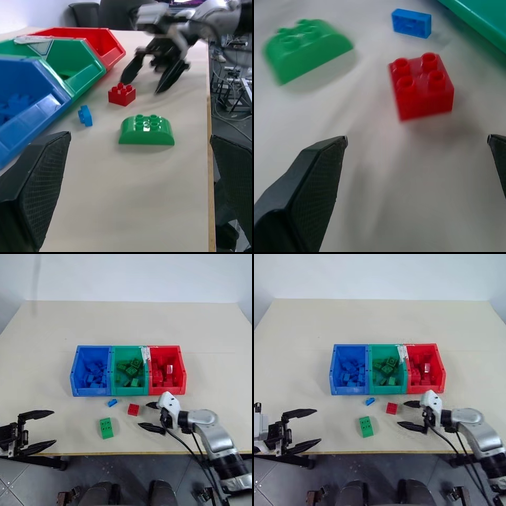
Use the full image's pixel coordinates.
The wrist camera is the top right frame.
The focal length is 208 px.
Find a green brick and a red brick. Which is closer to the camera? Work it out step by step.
Green brick: at (306, 48), depth ≈ 14.7 cm
Red brick: at (422, 86), depth ≈ 11.1 cm
Compare the depths: 11.1 < 14.7
Closer: red brick
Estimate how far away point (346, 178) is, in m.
0.103
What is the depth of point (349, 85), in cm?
14.3
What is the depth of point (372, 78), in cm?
14.5
